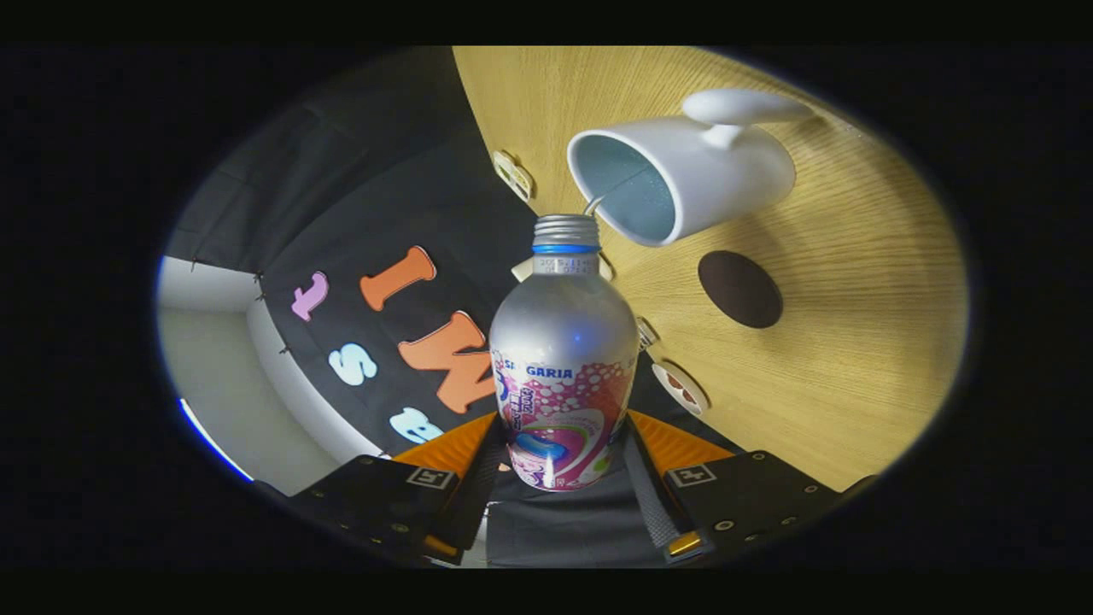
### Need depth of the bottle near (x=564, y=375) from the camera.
About 9.4 cm

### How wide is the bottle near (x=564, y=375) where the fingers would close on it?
About 5.7 cm

